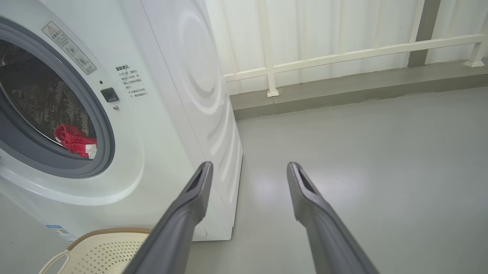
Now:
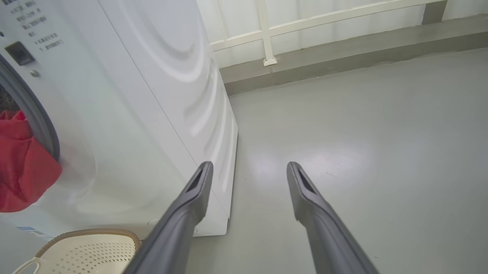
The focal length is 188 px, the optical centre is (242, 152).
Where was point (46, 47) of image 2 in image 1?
[135, 95]
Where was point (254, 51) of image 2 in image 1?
[259, 83]
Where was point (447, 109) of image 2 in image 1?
[423, 142]
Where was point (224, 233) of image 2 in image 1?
[229, 238]
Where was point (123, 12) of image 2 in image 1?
[178, 71]
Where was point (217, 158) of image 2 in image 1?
[226, 174]
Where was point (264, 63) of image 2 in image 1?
[268, 94]
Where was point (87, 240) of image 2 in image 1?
[112, 238]
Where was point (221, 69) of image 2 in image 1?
[231, 98]
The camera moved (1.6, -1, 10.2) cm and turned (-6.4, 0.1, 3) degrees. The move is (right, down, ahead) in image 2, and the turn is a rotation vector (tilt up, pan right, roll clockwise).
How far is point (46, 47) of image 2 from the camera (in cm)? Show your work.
Same point in image 1: (135, 95)
Lens distortion: too large to triangulate
Estimated depth ≈ 16.6 cm
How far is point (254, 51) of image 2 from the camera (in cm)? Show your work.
Same point in image 1: (259, 83)
Lens distortion: small
Corrected for the turn = (259, 83) rotated by (6.4, -0.1, -3) degrees = (255, 57)
Parallax in y = 57 - 51 = 6 px, too small to triangulate
Estimated depth ≈ 109.7 cm
